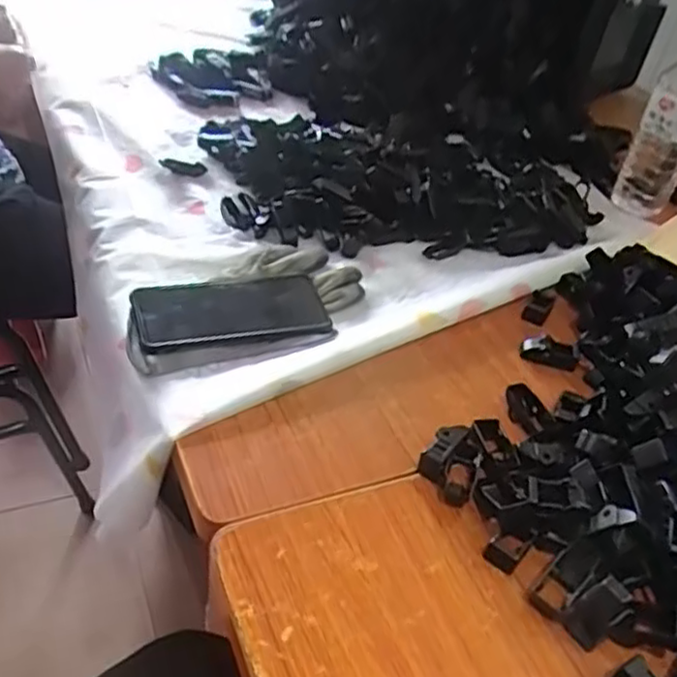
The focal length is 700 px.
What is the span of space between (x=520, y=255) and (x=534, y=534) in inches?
14.81

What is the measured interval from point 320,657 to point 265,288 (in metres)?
0.327

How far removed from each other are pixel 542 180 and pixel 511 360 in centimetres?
32.3

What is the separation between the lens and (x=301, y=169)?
2.478 feet

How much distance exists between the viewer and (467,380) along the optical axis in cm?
60.3

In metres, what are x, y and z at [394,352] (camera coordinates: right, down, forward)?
(0.049, 0.012, 0.605)

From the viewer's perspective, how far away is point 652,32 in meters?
1.159

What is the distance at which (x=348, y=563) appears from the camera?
44.6 centimetres

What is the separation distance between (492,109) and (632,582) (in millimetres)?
714

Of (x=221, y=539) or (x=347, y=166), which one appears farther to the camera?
(x=347, y=166)

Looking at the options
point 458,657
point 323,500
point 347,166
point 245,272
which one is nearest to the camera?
point 458,657

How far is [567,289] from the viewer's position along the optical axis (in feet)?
2.307

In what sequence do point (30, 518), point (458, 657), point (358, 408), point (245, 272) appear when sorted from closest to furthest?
point (458, 657)
point (358, 408)
point (245, 272)
point (30, 518)

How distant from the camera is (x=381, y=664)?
0.398 metres

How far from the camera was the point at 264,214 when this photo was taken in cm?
72.5

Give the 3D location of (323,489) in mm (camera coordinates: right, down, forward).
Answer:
(-10, 105, 485)

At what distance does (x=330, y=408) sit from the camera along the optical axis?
1.798 feet

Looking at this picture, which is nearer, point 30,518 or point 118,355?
point 118,355

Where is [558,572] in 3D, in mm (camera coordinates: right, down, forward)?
(142, 151, 446)

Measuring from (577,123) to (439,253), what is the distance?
397 mm

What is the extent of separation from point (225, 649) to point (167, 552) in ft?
1.997

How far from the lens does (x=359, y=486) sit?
492mm

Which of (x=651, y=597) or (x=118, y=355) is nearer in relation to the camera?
(x=651, y=597)
